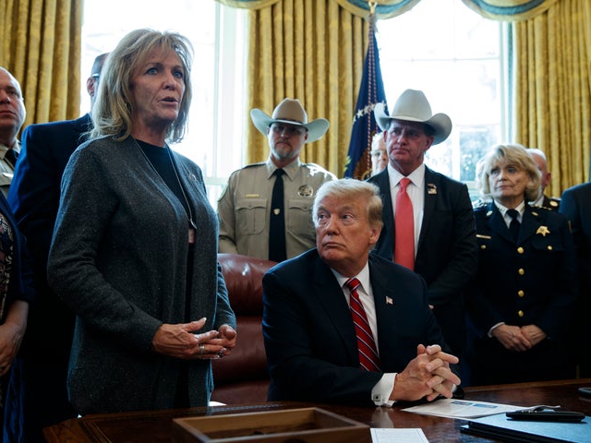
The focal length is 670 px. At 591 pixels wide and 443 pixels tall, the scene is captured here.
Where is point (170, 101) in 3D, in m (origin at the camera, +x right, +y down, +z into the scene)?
(-0.36, -0.34, 1.92)

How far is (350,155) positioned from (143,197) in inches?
135

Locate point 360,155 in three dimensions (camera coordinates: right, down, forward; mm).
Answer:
(493, -500, 5070)

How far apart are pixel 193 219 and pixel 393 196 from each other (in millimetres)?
1495

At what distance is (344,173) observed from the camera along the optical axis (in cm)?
504

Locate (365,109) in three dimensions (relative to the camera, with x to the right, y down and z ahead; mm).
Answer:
(545, -877, 5237)

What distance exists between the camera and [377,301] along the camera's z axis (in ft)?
7.06

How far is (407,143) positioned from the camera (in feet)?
10.6

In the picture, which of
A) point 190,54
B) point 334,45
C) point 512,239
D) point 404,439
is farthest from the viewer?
point 334,45

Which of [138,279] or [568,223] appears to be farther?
[568,223]

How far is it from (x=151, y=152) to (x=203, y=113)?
3.77 meters

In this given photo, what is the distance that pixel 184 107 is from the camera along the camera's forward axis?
2.09m

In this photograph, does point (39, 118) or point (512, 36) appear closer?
point (39, 118)

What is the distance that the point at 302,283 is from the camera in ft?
6.95

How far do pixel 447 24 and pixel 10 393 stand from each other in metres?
5.25

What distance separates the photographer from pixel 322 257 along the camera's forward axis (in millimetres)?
2221

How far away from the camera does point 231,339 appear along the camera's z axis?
183 cm

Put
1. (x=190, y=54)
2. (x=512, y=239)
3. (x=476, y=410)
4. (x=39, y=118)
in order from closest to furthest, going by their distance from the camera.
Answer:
1. (x=476, y=410)
2. (x=190, y=54)
3. (x=512, y=239)
4. (x=39, y=118)

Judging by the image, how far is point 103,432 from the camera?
1379 mm

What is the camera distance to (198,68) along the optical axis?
5625 mm

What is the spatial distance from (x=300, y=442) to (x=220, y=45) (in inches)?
198

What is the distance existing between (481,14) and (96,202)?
16.1 ft

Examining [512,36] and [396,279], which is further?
[512,36]
